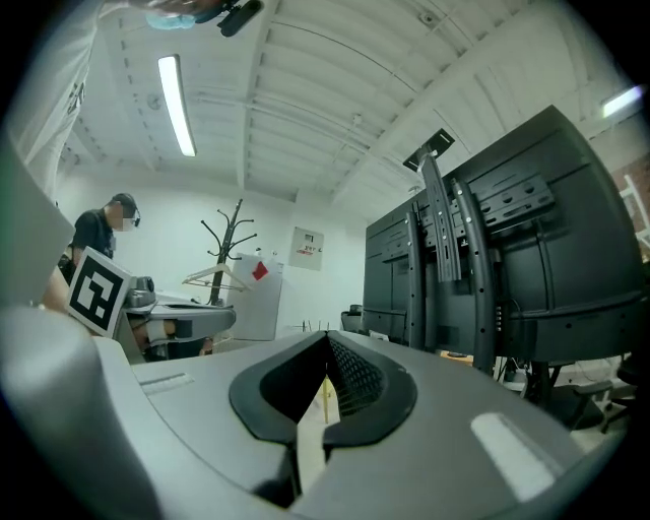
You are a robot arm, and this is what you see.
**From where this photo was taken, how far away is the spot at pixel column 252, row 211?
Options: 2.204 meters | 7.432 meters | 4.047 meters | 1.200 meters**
2.204 meters

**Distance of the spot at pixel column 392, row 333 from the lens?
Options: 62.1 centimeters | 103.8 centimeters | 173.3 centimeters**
62.1 centimeters

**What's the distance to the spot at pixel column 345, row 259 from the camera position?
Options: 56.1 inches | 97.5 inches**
97.5 inches

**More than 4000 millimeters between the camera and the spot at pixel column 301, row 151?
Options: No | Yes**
No

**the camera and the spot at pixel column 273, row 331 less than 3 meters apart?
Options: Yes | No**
Yes

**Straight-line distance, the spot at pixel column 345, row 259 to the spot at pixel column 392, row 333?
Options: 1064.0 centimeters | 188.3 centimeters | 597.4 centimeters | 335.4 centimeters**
188.3 centimeters

